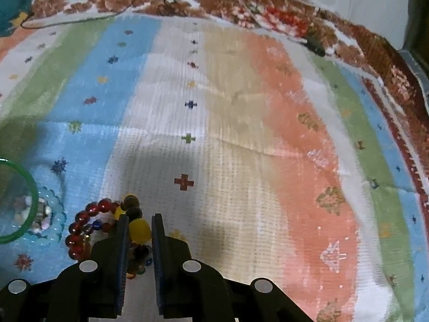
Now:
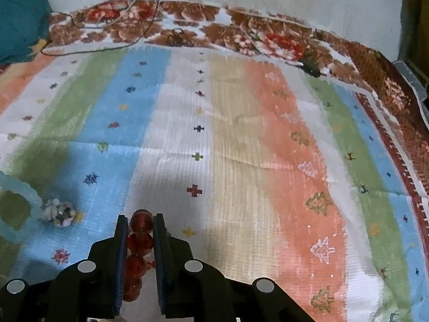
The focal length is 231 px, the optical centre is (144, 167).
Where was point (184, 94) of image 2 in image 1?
[174, 65]
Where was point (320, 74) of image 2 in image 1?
[324, 53]
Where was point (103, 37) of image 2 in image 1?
[88, 8]
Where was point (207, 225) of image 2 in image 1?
[199, 227]
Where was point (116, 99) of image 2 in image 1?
[96, 71]
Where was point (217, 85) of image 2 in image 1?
[213, 56]
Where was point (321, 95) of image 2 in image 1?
[327, 76]
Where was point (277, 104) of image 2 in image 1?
[281, 81]
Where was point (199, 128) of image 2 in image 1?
[191, 104]
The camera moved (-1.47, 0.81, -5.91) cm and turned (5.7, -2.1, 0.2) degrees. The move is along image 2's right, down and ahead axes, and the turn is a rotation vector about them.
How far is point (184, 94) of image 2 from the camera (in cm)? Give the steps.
Same point in image 1: (174, 65)
Lens distortion: too large to triangulate
Estimated depth ≈ 43.0 cm
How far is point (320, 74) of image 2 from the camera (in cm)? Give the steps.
Same point in image 1: (324, 53)
Lens distortion: too large to triangulate
Estimated depth ≈ 50.4 cm
